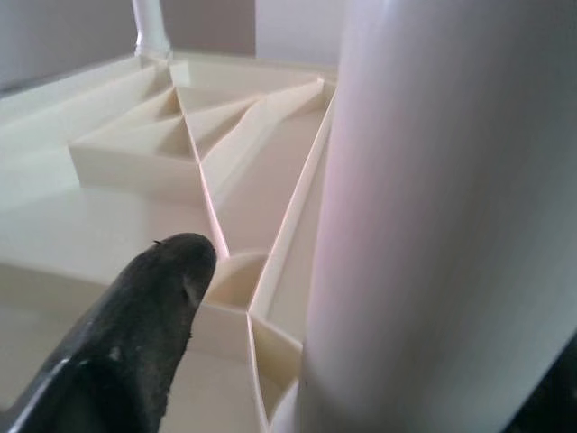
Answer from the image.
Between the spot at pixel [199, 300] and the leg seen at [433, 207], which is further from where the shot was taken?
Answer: The spot at pixel [199, 300].
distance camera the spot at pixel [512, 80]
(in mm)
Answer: Around 40 mm.
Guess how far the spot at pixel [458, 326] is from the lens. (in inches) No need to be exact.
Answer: Around 2 in.
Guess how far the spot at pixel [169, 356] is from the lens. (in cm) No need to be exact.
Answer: Around 7 cm.
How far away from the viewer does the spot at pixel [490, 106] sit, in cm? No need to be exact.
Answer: Around 4 cm.
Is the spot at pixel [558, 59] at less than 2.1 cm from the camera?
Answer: No.
